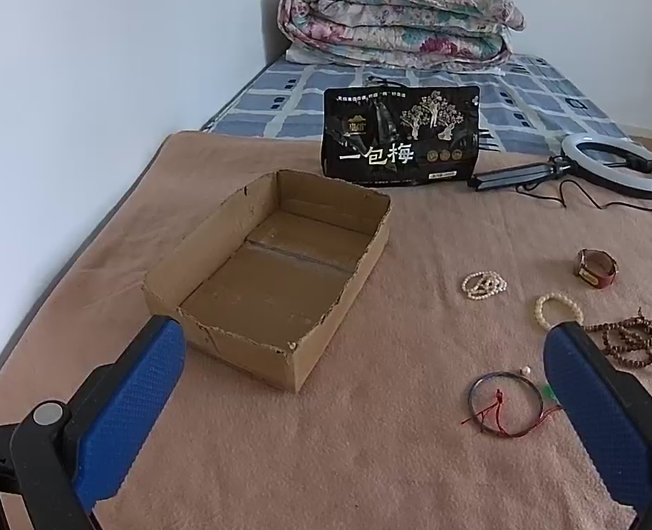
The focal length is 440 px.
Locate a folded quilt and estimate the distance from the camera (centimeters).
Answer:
[398,16], 111.8 centimeters

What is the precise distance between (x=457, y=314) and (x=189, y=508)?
12.41 inches

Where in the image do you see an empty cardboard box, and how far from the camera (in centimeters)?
(281, 265), 49.5 centimeters

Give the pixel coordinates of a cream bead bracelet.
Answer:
(556,308)

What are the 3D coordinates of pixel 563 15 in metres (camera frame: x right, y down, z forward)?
(0.961, -0.985, 1.375)

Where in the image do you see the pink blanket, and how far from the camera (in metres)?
[359,461], 0.323 metres

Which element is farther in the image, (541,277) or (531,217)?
(531,217)

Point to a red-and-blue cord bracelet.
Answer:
[505,402]

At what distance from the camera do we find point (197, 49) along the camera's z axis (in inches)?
30.68

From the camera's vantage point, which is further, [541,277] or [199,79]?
[199,79]

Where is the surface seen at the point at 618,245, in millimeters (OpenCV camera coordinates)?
(408, -14, 518)

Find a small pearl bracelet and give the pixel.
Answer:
(484, 284)

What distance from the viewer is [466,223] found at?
0.567 meters

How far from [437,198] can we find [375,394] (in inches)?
13.57

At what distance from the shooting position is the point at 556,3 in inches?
53.24

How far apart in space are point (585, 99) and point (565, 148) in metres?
0.564

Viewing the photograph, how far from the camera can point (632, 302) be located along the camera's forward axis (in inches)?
16.92

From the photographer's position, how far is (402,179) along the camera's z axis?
63.6 centimetres

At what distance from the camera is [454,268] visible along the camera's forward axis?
496mm

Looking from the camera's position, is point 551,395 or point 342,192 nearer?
point 551,395

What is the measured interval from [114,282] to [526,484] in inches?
18.19

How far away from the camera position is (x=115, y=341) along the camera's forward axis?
0.408 m

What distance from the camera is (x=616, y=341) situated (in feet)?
1.277
